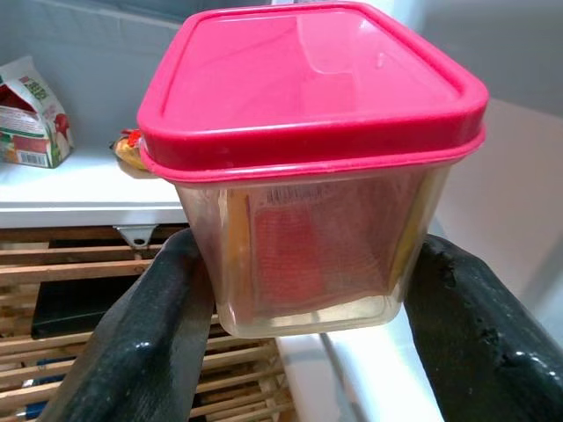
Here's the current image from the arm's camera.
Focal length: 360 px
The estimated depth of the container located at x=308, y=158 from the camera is 0.06 m.
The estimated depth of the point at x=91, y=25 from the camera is 0.49 m.
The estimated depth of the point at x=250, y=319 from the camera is 0.10 m.
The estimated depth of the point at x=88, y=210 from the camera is 0.41 m.
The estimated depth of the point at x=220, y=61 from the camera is 0.09 m.
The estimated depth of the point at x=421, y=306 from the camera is 0.09 m.
